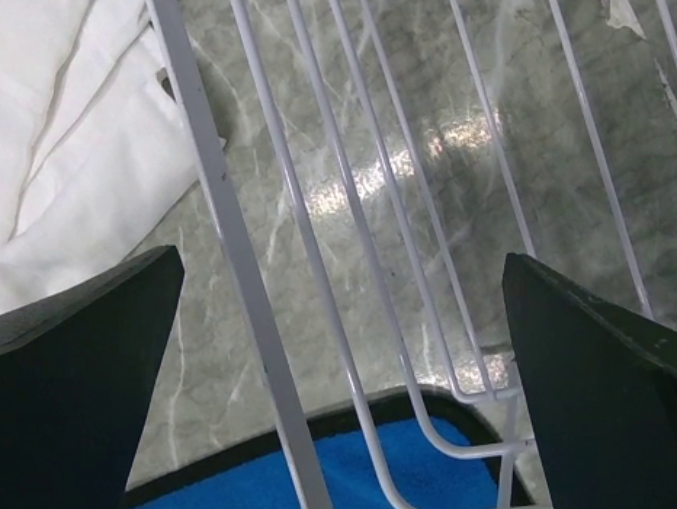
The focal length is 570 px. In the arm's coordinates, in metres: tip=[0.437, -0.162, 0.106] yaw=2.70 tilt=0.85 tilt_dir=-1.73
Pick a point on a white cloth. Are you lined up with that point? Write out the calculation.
White cloth: pixel (47, 149)
Where the gripper would land, going straight down: (416, 224)
Error right in the image ≈ -0.179 m
Error up in the image ≈ 0.029 m
Image right, in the arm's axes = (cos(yaw), sin(yaw)) = (cos(2.70), sin(2.70)) = (-0.904, 0.427)
Image up, in the arm's axes = (-sin(yaw), cos(yaw)) = (-0.427, -0.904)
Move = error right × image right + error up × image up = -0.179 × (-0.904, 0.427) + 0.029 × (-0.427, -0.904) = (0.149, -0.103) m
Goal = tip + move = (0.437, -0.162) + (0.149, -0.103) = (0.586, -0.265) m
Distance to move = √(0.149² + (-0.103)²) = 0.181 m
Lined up (within 0.02 m)? 0.181 ≥ 0.02, so no
